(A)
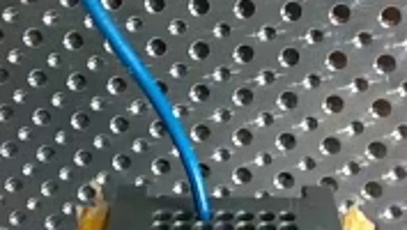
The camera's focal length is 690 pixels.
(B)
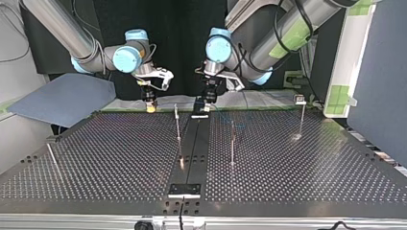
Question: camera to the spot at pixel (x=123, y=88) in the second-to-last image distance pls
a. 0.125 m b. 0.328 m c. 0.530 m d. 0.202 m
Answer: b

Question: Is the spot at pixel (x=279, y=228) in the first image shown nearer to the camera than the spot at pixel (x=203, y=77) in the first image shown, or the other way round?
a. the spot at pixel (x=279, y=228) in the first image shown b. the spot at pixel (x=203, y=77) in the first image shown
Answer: a

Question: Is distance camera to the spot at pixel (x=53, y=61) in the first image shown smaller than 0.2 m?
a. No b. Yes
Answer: a

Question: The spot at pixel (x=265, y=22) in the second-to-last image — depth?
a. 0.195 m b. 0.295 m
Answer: b

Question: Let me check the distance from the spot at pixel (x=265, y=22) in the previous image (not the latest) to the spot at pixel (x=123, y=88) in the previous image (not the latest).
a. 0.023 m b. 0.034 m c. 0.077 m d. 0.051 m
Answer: c

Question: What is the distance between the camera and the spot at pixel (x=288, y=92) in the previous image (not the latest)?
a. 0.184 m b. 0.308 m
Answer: b

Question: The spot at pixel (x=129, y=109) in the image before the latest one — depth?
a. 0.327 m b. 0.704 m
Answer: a

